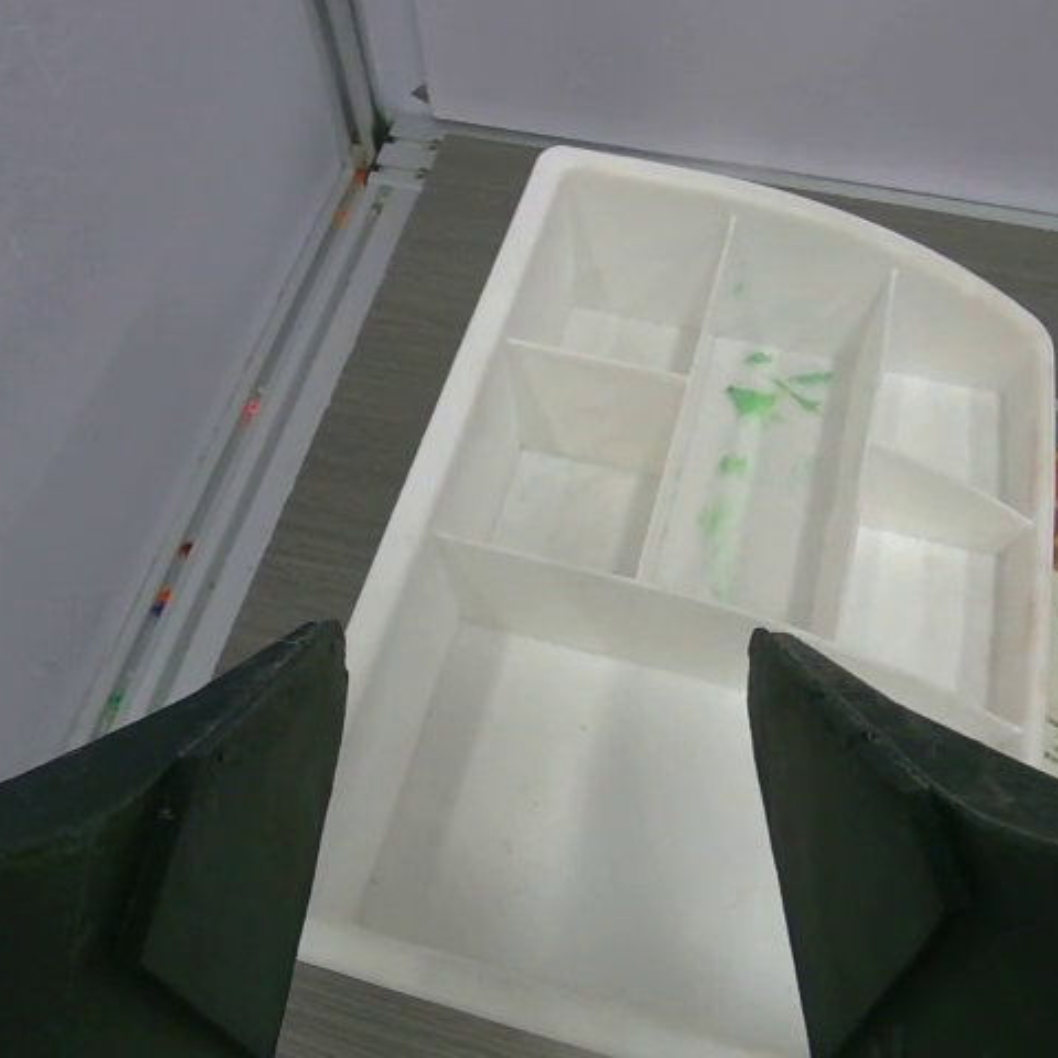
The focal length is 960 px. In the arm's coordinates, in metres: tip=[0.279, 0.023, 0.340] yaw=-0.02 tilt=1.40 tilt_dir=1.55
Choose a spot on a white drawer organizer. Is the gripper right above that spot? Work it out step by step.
White drawer organizer: pixel (737, 450)
Going straight down, the gripper lands at: (554, 823)
Offset right in the picture: about 0.059 m
Offset up in the picture: about 0.116 m
Picture right, in the arm's axes = (cos(yaw), sin(yaw)) = (cos(-0.02), sin(-0.02)) = (1.000, -0.020)
Picture up, in the arm's axes = (-sin(yaw), cos(yaw)) = (0.020, 1.000)
Move = offset right * picture right + offset up * picture up = 0.059 * (1.000, -0.020) + 0.116 * (0.020, 1.000) = (0.061, 0.115) m
Target = tip + move = (0.279, 0.023) + (0.061, 0.115) = (0.340, 0.138) m
Distance to move = sqrt(0.061^2 + 0.115^2) = 0.130 m
Lined up (within 0.02 m)? 0.130 >= 0.02, so no
